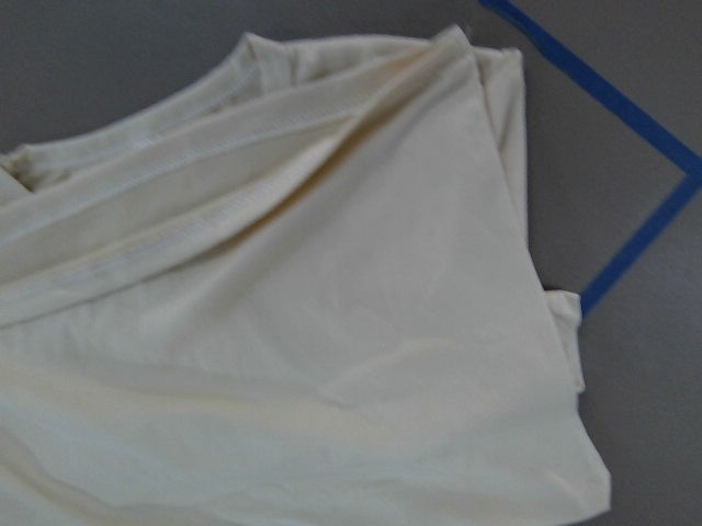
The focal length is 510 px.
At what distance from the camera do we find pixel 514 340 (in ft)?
0.934

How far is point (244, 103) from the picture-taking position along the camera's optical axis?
278 mm

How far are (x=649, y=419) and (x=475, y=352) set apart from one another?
0.346 feet

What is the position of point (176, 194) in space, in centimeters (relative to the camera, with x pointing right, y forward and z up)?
(-10.2, 29.2, 3.9)

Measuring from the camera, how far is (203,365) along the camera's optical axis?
317 mm

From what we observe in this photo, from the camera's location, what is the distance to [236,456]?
1.030ft

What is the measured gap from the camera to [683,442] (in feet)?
0.935

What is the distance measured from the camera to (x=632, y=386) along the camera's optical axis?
11.48 inches

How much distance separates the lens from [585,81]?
0.872 feet

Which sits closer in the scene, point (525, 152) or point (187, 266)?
point (525, 152)

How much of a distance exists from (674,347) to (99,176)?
1.114ft

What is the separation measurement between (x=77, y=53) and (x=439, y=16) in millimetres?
212

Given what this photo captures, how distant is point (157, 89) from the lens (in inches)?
11.52

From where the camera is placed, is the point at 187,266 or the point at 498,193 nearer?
the point at 498,193

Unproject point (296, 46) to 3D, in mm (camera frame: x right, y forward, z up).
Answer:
(-30, 271, 115)

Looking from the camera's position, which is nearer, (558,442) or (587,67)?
(587,67)

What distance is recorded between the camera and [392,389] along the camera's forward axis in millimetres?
301

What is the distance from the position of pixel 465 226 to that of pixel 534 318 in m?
0.064

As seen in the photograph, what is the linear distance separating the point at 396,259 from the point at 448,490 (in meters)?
0.144

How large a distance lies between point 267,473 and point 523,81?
10.79 inches

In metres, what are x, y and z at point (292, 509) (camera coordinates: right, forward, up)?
(-0.038, 0.323, -0.158)
